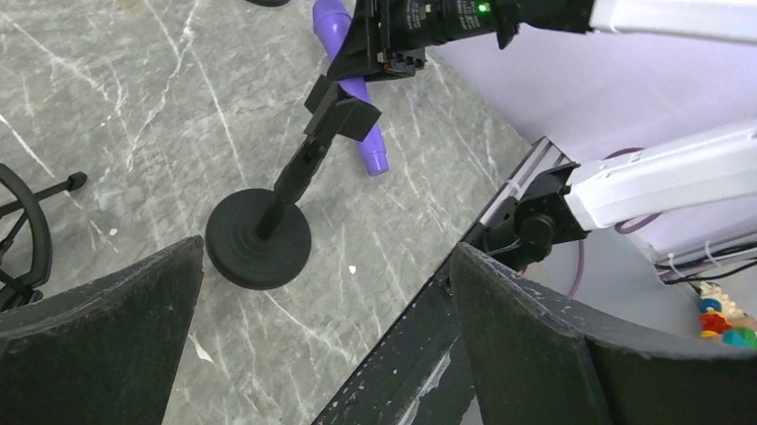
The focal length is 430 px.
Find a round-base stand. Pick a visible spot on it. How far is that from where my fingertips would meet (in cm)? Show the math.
Where the fingertips would meet: pixel (326, 247), depth ≈ 14.9 cm
Round-base stand: pixel (259, 263), depth ≈ 42.4 cm
Ahead = object depth - fingertip depth = 42.4 - 14.9 = 27.5 cm
Right of the fingertips ≈ -7.8 cm
Down from the fingertips ≈ 4.8 cm
Total distance = √(ahead² + right² + down²) = √(27.5² + (-7.8)² + 4.8²) = 29.0 cm
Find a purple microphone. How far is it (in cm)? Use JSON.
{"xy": [331, 18], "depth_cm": 52.3}
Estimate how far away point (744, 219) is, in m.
0.623
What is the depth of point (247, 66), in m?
0.553
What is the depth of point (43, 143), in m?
0.406
